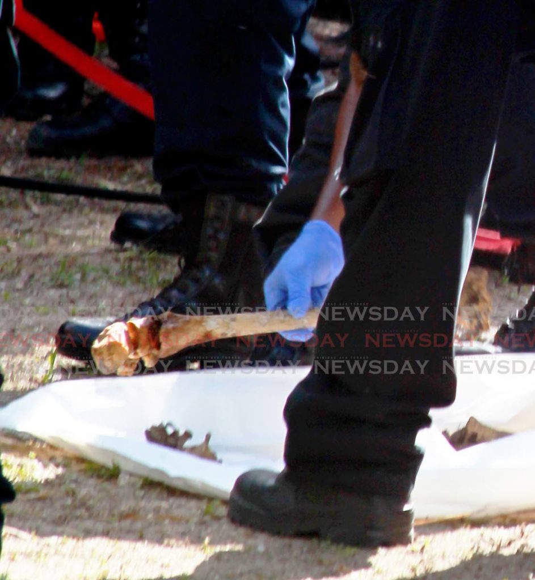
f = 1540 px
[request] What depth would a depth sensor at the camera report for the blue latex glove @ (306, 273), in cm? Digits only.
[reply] 228
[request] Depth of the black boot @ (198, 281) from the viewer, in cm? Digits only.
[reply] 265
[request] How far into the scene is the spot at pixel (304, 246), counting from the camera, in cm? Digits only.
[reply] 226
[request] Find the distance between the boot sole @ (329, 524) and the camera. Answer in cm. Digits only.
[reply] 195
